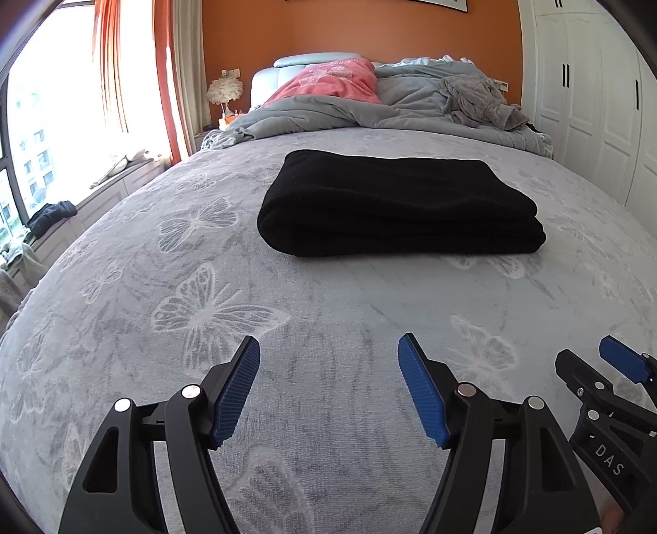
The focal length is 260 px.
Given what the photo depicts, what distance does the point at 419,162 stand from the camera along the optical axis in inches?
12.31

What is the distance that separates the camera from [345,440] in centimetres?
10.8

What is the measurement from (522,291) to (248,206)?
0.331 m

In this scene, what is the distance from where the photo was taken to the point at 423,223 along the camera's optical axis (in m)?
0.210

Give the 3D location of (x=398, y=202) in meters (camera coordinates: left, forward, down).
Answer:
(-0.059, 0.207, -0.055)

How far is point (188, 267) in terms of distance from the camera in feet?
0.741

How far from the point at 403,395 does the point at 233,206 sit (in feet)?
1.019

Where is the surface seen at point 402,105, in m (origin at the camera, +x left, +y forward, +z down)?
(-0.366, 1.066, -0.811)

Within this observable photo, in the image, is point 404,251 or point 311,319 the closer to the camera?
point 311,319

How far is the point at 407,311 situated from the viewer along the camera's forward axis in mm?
176

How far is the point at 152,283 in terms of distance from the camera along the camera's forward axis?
0.681 ft

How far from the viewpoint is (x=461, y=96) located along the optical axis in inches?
38.13

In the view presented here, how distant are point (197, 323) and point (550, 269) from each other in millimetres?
341

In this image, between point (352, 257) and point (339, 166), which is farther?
point (339, 166)

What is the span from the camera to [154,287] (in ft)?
0.666

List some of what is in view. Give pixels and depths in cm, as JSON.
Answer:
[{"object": "grey butterfly-print bed", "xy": [205, 312], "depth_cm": 17.9}, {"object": "pink pillow", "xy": [329, 80], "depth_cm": 97.9}]

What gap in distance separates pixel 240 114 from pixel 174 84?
56.3 cm

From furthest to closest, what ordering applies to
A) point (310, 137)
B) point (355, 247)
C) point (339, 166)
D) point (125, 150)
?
point (125, 150)
point (310, 137)
point (339, 166)
point (355, 247)
